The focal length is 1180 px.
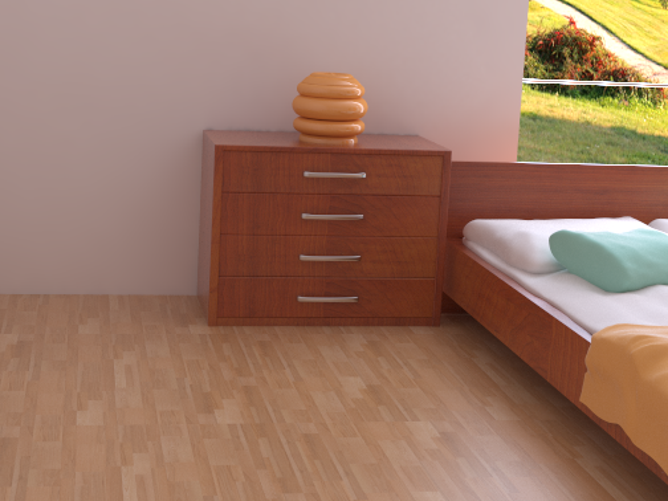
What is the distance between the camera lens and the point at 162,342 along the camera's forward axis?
3.78 meters

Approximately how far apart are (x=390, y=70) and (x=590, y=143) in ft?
9.02

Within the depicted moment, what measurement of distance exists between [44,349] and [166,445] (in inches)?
33.8

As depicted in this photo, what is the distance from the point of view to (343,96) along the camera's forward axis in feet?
13.1

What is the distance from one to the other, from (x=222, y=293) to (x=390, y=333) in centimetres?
59

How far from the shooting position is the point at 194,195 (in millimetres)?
4293

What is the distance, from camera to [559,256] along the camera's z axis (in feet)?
11.9

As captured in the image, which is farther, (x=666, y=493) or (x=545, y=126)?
(x=545, y=126)

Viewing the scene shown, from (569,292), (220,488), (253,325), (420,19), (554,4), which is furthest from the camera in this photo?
(554,4)

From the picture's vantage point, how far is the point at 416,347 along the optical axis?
3892 mm

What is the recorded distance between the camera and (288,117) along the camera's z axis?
430 cm

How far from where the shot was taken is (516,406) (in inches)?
134

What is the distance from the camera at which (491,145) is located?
4.48 m

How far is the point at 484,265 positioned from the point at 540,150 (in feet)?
9.97

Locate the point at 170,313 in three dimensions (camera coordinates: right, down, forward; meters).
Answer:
(-0.57, 0.22, 4.11)

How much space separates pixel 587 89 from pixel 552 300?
3555 millimetres

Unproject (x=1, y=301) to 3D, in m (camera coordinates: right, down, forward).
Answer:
(-1.18, 0.18, 4.13)

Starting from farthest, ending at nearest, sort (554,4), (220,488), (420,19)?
(554,4) > (420,19) > (220,488)

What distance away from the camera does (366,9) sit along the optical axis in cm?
427

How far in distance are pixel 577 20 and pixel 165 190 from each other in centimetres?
326

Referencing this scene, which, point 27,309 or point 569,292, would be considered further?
point 27,309

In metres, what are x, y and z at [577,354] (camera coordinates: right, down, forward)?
(0.63, 0.27, 3.14)
